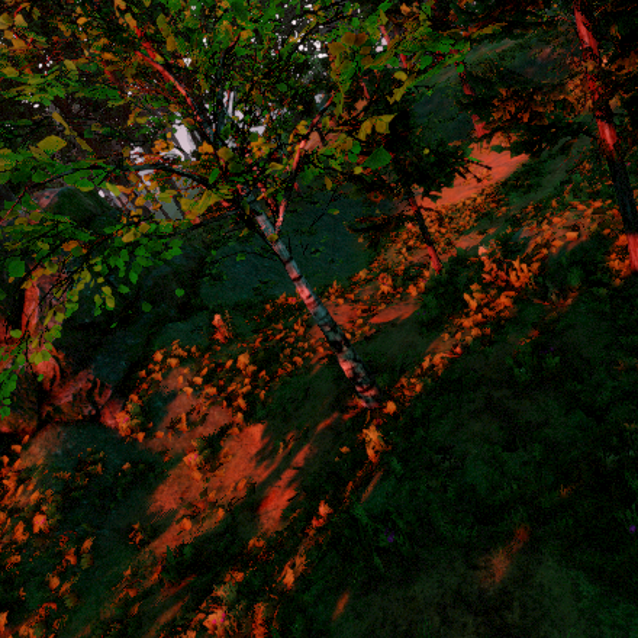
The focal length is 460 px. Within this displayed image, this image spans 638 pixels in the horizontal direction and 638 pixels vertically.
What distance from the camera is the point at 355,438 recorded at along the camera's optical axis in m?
7.40

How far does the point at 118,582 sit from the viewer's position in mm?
7496

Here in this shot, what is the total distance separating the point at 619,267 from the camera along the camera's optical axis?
635 centimetres

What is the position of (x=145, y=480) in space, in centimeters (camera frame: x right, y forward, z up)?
(-310, 926, -287)

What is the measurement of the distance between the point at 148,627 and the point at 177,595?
17.2 inches

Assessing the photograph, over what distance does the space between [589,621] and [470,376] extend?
3.16 meters

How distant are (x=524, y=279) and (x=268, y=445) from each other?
17.8 ft

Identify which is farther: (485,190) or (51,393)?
(485,190)

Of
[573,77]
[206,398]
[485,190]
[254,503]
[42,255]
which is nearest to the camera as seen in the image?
[42,255]

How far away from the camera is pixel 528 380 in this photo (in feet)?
18.8

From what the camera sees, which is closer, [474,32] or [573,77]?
[474,32]

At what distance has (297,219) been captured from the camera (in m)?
19.4

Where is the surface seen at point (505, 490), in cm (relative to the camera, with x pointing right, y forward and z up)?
(183, 459, -164)

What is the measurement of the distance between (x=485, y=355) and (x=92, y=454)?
756cm

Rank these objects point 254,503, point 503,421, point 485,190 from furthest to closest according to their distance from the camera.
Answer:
1. point 485,190
2. point 254,503
3. point 503,421

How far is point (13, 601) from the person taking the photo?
7.40 metres

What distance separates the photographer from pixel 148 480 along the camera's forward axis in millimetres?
9305

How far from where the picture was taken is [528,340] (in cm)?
633

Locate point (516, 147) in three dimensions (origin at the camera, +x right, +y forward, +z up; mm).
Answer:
(3190, 6909, 2767)

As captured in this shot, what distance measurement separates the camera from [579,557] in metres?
3.91

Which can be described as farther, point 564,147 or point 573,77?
point 573,77

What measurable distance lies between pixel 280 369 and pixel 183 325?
3742mm

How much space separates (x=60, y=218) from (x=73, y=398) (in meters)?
5.92
